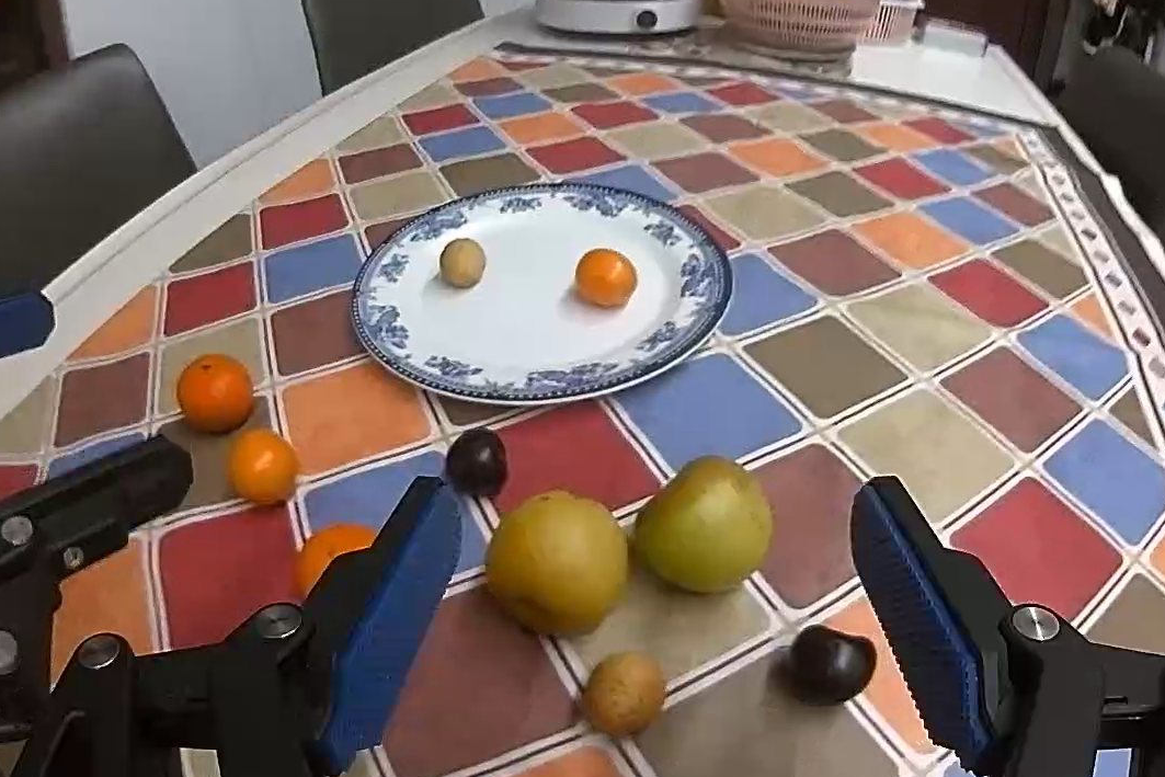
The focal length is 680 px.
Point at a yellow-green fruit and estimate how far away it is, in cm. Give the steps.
Position in the image: (703, 534)
Endpoints: (661, 578), (755, 480)
Size in pixels = √((755 − 661)² + (578 − 480)²) = 136 px
Real size ≈ 4.7 cm
Distance = focal length × real size ÷ size in pixels = 680 × 4.7 ÷ 136 = 23.5 cm
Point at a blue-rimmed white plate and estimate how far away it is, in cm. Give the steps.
Position in the image: (514, 335)
Endpoints: (354, 311), (731, 277)
Size in pixels = √((731 − 354)² + (311 − 277)²) = 379 px
Real size ≈ 21.2 cm
Distance = focal length × real size ÷ size in pixels = 680 × 21.2 ÷ 379 = 38.0 cm
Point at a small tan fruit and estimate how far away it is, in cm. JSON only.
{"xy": [624, 692], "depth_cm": 18.3}
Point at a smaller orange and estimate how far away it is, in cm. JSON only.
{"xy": [259, 465], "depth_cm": 24.0}
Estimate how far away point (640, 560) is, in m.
0.246
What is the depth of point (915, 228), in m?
0.473
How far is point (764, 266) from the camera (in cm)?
41.9
